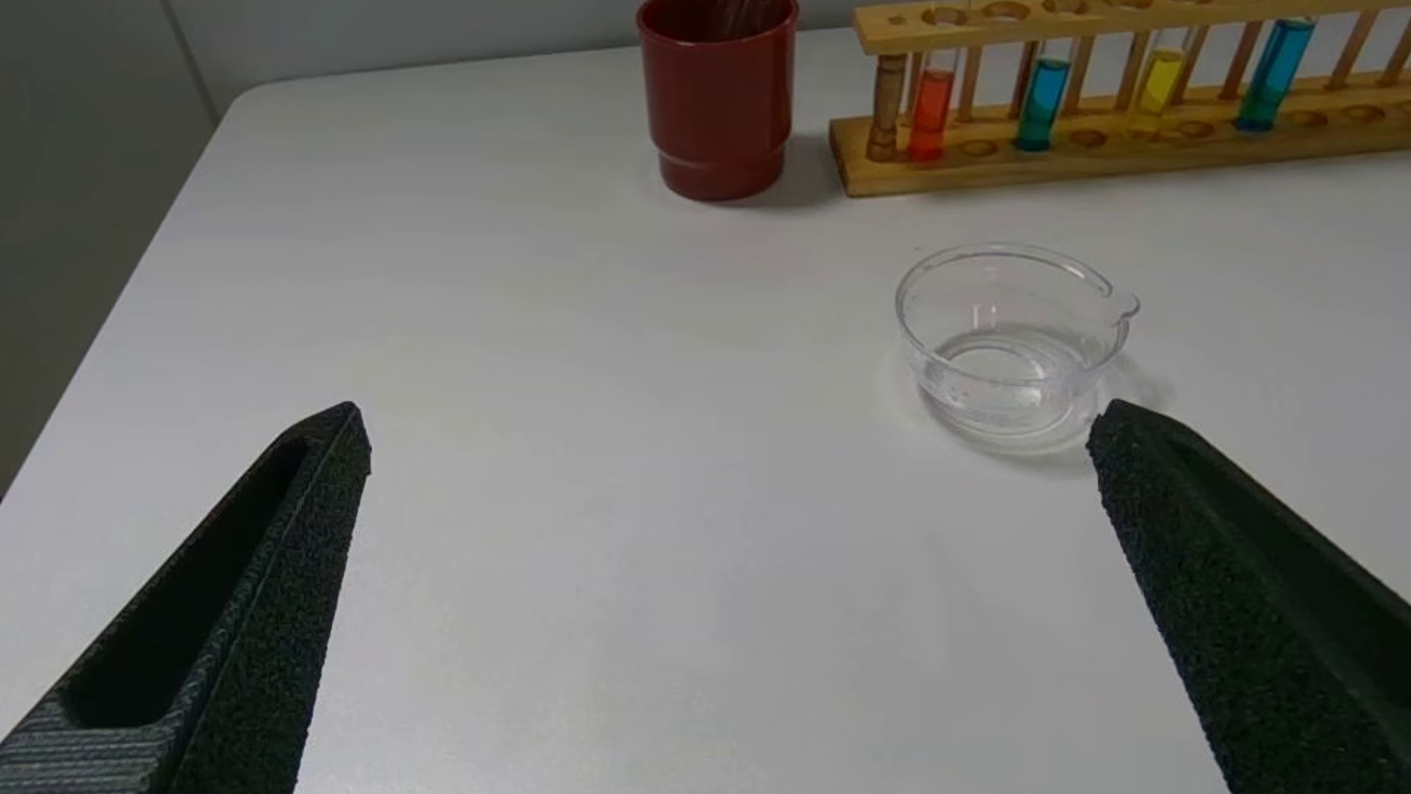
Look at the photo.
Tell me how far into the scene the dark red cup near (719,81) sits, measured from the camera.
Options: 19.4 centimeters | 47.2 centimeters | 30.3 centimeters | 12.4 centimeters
47.2 centimeters
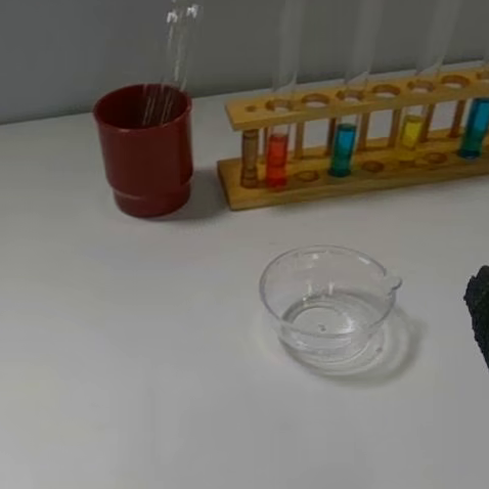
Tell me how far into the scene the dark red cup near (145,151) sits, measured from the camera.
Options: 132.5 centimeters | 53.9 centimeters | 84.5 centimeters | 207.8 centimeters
53.9 centimeters
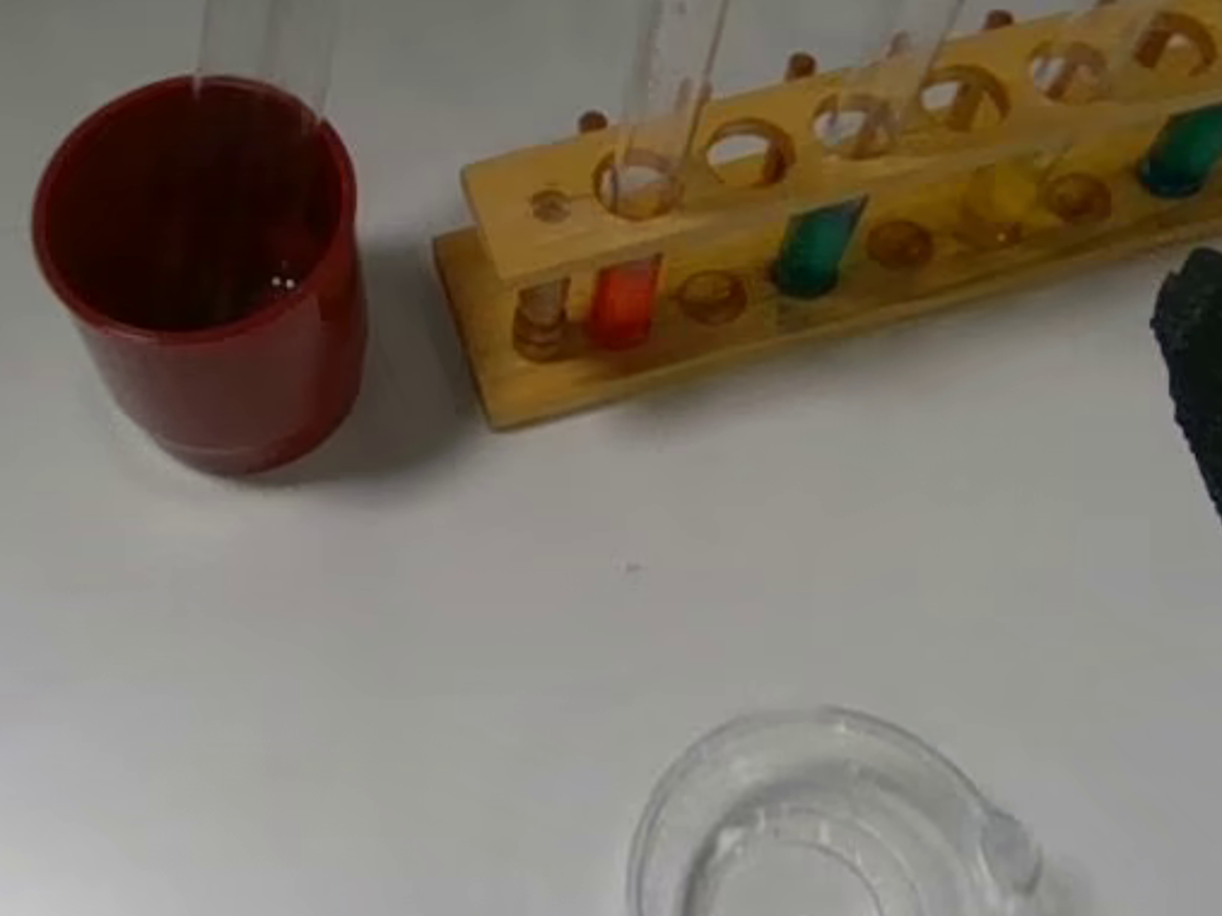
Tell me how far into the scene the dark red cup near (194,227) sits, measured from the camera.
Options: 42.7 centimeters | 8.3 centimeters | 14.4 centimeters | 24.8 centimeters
42.7 centimeters
